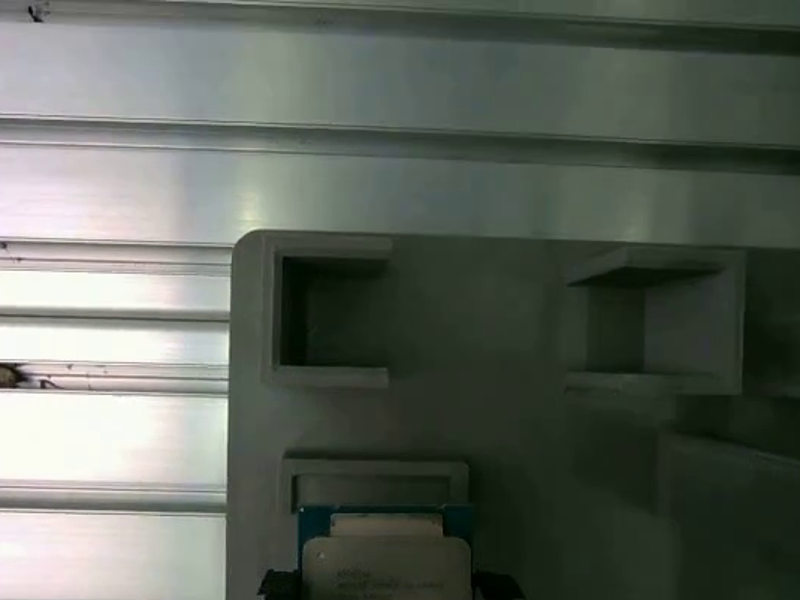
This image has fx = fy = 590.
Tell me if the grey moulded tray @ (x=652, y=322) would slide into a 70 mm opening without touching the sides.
Yes.
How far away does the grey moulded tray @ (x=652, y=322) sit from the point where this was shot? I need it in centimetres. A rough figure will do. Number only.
19
